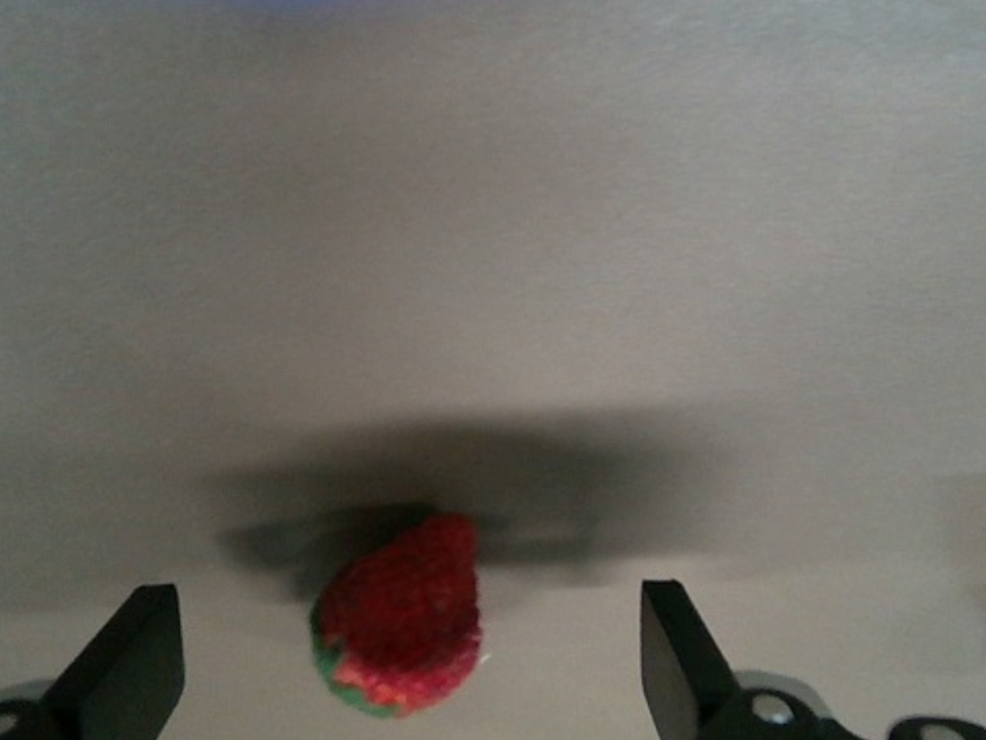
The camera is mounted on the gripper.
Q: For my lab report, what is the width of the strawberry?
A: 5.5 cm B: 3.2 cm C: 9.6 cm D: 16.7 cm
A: B
